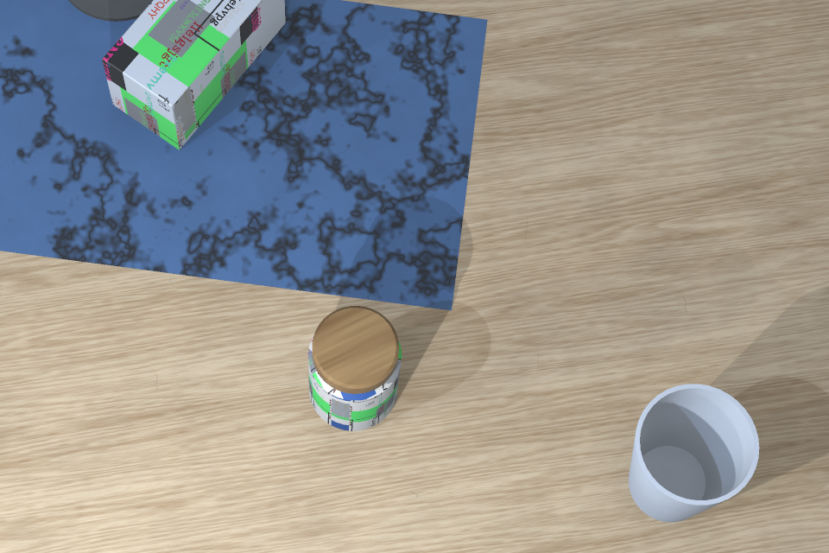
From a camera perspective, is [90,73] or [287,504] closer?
[287,504]

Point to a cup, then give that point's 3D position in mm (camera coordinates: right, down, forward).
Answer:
(691,452), at (187, 119, 1268)

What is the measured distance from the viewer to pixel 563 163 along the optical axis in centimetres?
134.4

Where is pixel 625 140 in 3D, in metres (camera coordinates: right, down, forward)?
(0.152, -0.098, 1.352)

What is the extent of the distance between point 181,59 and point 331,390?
0.257m

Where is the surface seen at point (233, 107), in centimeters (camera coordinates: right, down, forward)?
(-13.0, -12.1, 134.6)

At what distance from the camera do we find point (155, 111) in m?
1.295

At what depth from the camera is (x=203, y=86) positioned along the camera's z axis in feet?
4.250

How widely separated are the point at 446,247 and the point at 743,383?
0.742 ft

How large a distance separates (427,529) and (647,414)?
0.572 feet

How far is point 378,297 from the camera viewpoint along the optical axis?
130.2 centimetres

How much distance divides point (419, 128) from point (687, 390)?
0.963ft

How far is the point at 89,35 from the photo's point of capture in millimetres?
1360

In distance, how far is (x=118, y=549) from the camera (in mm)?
1234

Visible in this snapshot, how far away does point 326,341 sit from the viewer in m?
1.185

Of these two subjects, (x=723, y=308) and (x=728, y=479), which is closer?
(x=728, y=479)

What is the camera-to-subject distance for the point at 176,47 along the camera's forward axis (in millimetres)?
1278
